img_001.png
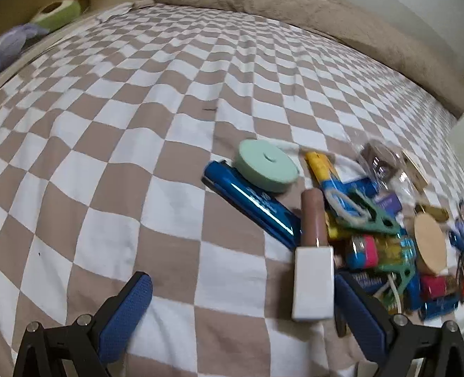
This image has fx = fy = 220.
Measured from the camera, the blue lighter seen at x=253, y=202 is 4.6 in away.
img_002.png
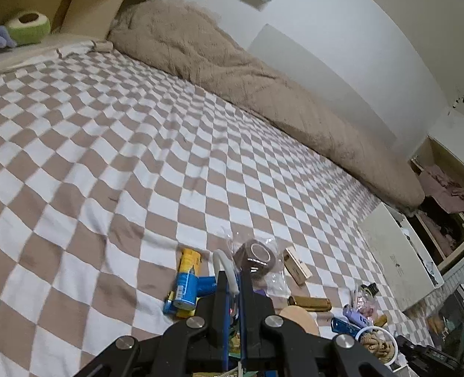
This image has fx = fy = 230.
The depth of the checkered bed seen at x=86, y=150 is 10.3 in.
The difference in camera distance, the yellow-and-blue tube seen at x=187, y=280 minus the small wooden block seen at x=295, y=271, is -4.0 in.
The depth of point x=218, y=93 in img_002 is 32.1 in.
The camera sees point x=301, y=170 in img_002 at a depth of 26.5 in.
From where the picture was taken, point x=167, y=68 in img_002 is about 28.7 in away.
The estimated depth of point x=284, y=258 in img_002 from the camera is 12.3 in.
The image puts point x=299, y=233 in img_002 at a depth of 15.9 in.
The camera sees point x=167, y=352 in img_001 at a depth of 2.7 in.
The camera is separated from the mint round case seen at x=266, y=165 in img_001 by 5.0 in.
